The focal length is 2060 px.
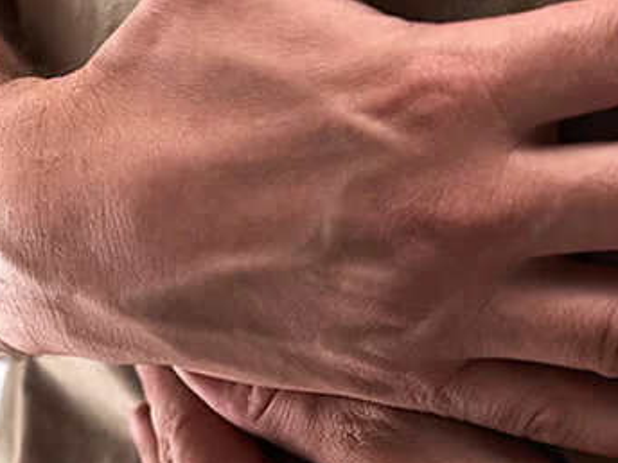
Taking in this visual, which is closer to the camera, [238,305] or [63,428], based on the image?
[238,305]

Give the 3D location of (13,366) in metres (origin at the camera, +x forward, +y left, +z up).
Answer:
(0.80, 0.12, -0.05)

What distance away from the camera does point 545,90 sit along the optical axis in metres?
0.57

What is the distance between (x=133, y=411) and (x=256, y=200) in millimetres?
137

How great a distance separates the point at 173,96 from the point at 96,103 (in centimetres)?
3

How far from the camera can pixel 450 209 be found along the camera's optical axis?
1.90ft

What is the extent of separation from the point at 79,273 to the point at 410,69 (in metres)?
0.13

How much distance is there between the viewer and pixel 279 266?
1.98ft

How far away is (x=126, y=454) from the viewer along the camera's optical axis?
0.74 m

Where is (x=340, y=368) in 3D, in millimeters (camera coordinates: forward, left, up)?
(613, -9, -41)

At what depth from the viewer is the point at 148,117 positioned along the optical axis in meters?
0.62

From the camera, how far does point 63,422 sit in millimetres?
759

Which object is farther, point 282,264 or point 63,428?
point 63,428

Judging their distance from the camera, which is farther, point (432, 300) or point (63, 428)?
point (63, 428)

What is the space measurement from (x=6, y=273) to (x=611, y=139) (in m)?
0.20

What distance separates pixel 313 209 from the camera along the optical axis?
594 millimetres

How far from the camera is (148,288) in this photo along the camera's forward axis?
621mm

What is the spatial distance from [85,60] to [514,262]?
23 centimetres

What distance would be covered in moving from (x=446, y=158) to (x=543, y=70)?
4cm

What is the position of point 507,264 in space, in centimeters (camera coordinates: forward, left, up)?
(58, -6, -1)

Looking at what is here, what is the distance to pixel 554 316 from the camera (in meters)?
0.58
